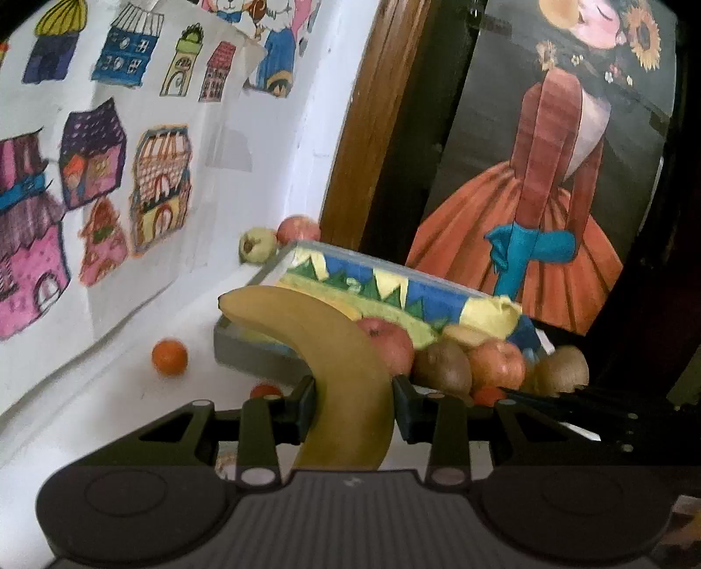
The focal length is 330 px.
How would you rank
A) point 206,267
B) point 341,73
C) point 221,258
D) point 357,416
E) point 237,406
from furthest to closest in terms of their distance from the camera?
point 341,73, point 221,258, point 206,267, point 237,406, point 357,416

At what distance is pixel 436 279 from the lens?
0.477 meters

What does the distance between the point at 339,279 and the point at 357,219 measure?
134 millimetres

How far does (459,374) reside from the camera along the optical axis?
252mm

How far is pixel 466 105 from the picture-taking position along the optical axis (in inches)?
23.25

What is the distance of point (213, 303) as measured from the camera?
1.114ft

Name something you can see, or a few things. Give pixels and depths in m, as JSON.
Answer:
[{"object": "grey tray", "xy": [258, 357], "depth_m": 0.252}, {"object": "painting", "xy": [547, 175], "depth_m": 0.626}, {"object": "yellow banana", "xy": [333, 350], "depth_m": 0.150}, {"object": "apple", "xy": [298, 228], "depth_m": 0.478}, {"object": "pale fruit", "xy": [256, 245], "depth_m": 0.416}]

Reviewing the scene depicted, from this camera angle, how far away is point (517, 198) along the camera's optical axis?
26.26 inches

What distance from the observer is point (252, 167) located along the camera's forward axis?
1.238 feet

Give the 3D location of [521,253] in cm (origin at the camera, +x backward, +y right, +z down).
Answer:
(-72.4, 41.7, -12.6)

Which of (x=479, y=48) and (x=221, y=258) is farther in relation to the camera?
(x=479, y=48)

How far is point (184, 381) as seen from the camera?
234mm

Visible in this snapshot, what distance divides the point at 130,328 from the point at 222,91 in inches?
9.44

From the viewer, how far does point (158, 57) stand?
149mm

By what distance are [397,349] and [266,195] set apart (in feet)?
1.063

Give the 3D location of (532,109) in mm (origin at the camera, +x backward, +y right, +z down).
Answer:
(-562, 409, -448)

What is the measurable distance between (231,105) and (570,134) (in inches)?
28.86

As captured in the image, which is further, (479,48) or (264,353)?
(479,48)
